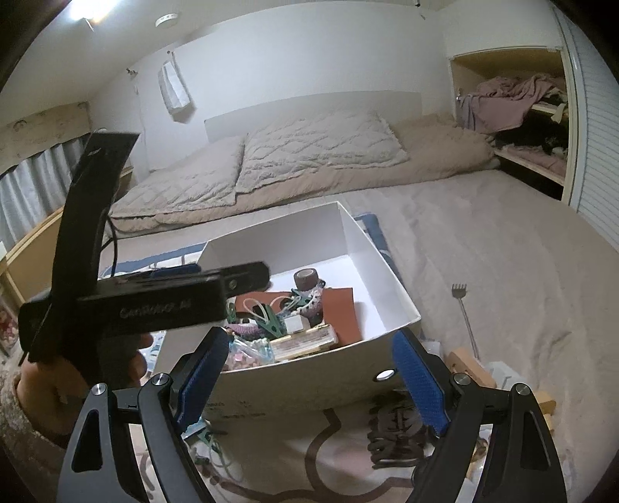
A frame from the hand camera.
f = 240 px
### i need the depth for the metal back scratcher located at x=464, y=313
Around 12.8 inches.

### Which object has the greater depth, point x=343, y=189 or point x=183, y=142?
Point x=183, y=142, it's more distant.

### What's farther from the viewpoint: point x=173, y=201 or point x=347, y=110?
Point x=347, y=110 is the more distant one.

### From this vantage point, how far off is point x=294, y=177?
About 33.5 inches from the camera.

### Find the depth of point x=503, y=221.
19.6 inches, roughly.

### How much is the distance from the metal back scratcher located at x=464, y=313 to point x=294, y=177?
Somewhere around 29.0 inches.

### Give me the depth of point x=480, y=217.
21.3 inches, roughly.

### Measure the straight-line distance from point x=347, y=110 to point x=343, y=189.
Just about 20.9 inches.

